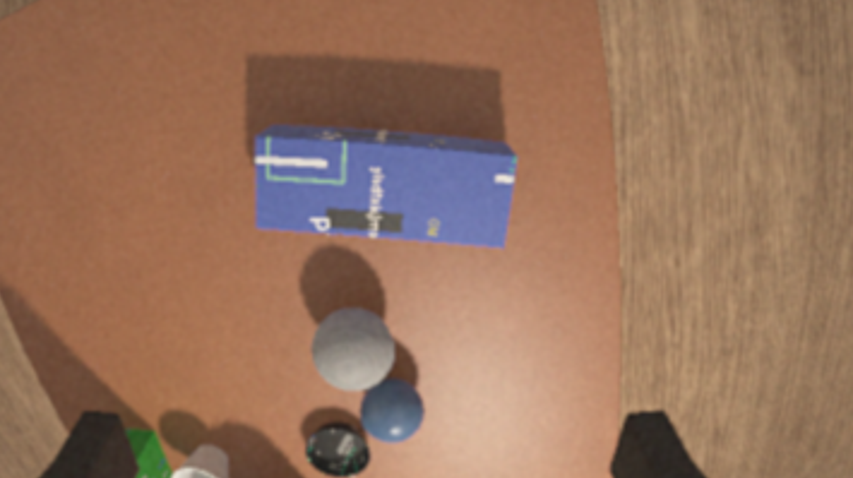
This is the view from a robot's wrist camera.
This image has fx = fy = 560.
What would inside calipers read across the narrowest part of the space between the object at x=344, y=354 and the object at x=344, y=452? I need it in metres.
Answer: Around 0.07 m.
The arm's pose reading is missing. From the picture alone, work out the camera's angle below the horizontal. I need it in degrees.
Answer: Around 70°.
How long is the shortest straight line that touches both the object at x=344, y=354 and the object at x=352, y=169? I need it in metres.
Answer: Around 0.07 m.
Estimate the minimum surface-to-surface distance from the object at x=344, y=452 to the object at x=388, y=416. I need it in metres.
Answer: Around 0.02 m.
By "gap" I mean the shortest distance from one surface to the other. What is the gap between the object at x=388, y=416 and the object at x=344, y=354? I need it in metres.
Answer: Around 0.01 m.
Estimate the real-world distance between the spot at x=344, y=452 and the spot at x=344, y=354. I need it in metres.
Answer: Around 0.17 m.
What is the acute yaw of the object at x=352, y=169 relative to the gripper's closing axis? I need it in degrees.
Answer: Around 5°.
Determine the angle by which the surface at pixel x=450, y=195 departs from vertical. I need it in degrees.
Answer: Around 90°.
